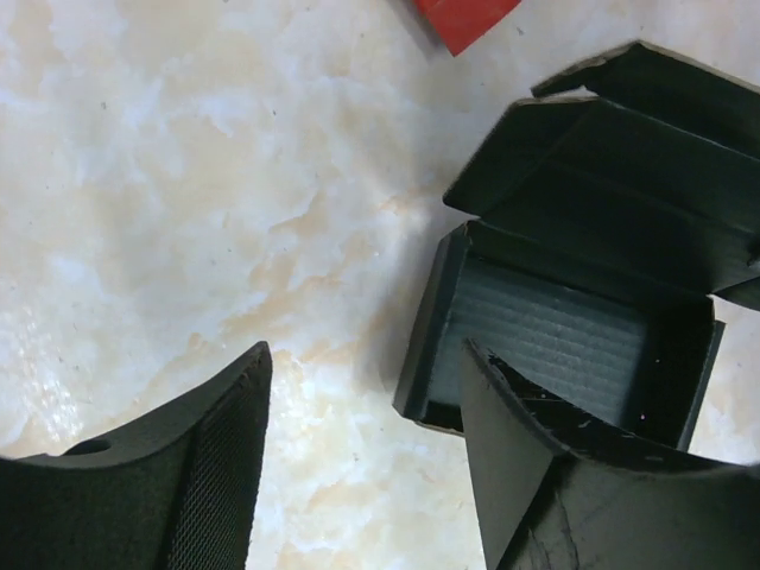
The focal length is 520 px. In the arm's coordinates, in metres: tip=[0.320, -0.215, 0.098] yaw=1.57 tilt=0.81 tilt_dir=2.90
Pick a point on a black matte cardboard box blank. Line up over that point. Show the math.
Black matte cardboard box blank: pixel (631, 184)
Where the gripper would land: (323, 313)
Gap right in the image ≈ 0.090 m
Gap up in the image ≈ 0.050 m
Image right, in the arm's axes = (cos(yaw), sin(yaw)) = (cos(1.57), sin(1.57)) = (0.001, 1.000)
Image up, in the arm's axes = (-sin(yaw), cos(yaw)) = (-1.000, 0.001)
Move = gap right · image right + gap up · image up = 0.090 · (0.001, 1.000) + 0.050 · (-1.000, 0.001) = (-0.050, 0.090) m
Target = tip + move = (0.320, -0.215) + (-0.050, 0.090) = (0.270, -0.125) m
Distance to move = √((-0.050)² + 0.090²) = 0.103 m
Lined up before the move (within 0.02 m)? 0.103 ≥ 0.02, so no
